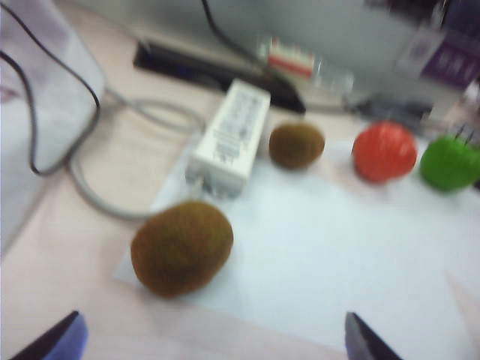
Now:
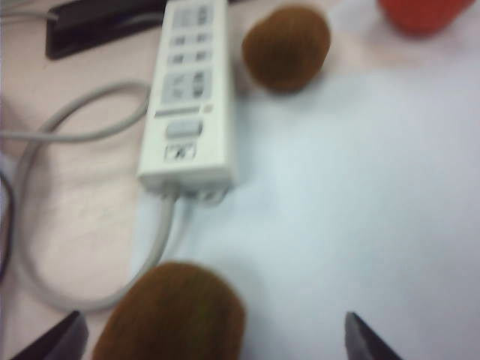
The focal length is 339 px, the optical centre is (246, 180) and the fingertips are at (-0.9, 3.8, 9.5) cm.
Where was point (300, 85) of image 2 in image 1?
[294, 168]
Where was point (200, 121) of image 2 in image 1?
[239, 151]
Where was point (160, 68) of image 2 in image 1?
[222, 113]
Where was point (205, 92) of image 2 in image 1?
[246, 139]
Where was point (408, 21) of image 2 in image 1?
[365, 168]
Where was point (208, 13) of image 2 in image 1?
[257, 104]
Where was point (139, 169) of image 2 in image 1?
[196, 153]
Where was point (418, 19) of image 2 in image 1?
[372, 170]
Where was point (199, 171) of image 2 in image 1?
[229, 174]
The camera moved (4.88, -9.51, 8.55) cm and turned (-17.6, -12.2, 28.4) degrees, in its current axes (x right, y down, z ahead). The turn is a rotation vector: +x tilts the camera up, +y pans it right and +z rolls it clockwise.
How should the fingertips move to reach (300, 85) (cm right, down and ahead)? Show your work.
Same point in image 1: (294, 168)
Lens distortion: small
Corrected for the turn = (294, 168) rotated by (17.6, 12.2, -28.4) degrees = (334, 15)
Disparity in y = 15 − 85 = -70 px
Pixels from centre = 15 − 180 = -165 px
Depth = (focal length × move down − pixels from centre × move ahead) ÷ disparity = (339 × (-9.51) − (-165) × 8.55) ÷ (-70) = (-3223.89 − (-1410.75)) ÷ (-70) = -1813.14 ÷ (-70) = 25.9 cm
Right of the camera = (x − centre x) × depth ÷ focal length = (300 − 246) × 25.9 ÷ 339 = 4.1 cm
Down from the camera = (y − centre y) × depth ÷ focal length = (85 − 180) × 25.9 ÷ 339 = -7.3 cm
From the fingertips = (right, down, depth) − fingertips = (4.1, -7.3, 25.9) − (-0.9, 3.8, 9.5) = (5.0, -11.1, 16.4) cm
Between the fingers? no
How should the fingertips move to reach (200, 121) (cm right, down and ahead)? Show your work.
Same point in image 1: (239, 151)
Lens distortion: small
Corrected for the turn = (239, 151) rotated by (17.6, 12.2, -28.4) degrees = (270, 32)
Disparity in y = 32 − 121 = -89 px
Pixels from centre = 32 − 180 = -148 px
Depth = (focal length × move down − pixels from centre × move ahead) ÷ disparity = (339 × (-9.51) − (-148) × 8.55) ÷ (-89) = (-3223.89 − (-1265.4)) ÷ (-89) = -1958.49 ÷ (-89) = 22.0 cm
Right of the camera = (x − centre x) × depth ÷ focal length = (200 − 246) × 22.0 ÷ 339 = -3.0 cm
Down from the camera = (y − centre y) × depth ÷ focal length = (121 − 180) × 22.0 ÷ 339 = -3.8 cm
From the fingertips = (right, down, depth) − fingertips = (-3.0, -3.8, 22.0) − (-0.9, 3.8, 9.5) = (-2.1, -7.6, 12.5) cm
Between the fingers? no
